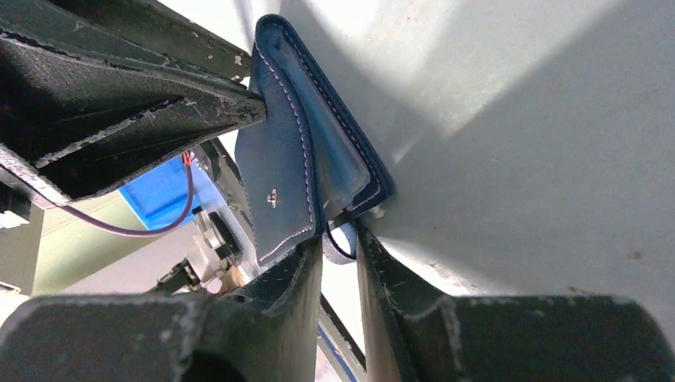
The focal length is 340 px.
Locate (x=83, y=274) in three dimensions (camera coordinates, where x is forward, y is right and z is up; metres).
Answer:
(1.735, -1.312, -0.417)

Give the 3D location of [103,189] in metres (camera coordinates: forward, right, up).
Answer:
(0.127, -0.089, 0.001)

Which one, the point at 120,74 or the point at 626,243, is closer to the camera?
the point at 626,243

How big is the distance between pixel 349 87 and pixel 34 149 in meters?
0.10

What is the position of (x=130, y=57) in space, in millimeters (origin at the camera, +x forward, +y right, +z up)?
(103, -64, 41)

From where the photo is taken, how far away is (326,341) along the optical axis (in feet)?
1.13

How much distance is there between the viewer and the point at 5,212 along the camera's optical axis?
0.350 feet

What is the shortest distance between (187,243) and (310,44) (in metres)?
1.95

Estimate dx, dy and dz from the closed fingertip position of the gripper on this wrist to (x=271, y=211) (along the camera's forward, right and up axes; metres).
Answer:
(0.001, -0.030, 0.009)

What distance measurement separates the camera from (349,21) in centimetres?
9.5

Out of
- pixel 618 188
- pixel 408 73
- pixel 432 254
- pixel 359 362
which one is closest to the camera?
pixel 618 188

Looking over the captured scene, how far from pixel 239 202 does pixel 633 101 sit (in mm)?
333

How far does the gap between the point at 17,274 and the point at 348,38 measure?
81.4cm

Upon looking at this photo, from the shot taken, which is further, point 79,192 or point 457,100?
point 79,192

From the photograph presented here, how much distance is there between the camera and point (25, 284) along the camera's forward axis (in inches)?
24.42

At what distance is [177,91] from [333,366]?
348mm

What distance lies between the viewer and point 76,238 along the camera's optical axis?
154.8 cm

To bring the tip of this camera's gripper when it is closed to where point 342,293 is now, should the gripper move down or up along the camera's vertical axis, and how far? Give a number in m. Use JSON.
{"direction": "down", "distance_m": 0.052}

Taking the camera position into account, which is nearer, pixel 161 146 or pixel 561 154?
pixel 561 154

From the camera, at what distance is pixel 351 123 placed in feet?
0.38

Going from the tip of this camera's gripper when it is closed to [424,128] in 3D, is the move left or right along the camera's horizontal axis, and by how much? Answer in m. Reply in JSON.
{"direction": "right", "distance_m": 0.023}

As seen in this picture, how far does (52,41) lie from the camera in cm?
8.7

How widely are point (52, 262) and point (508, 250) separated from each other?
205.0 centimetres

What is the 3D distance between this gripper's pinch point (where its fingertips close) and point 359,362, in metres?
0.19

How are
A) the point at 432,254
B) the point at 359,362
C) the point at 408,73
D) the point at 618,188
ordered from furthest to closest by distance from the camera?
the point at 359,362
the point at 432,254
the point at 408,73
the point at 618,188

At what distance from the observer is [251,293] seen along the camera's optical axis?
7.6cm

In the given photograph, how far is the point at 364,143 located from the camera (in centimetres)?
11.6
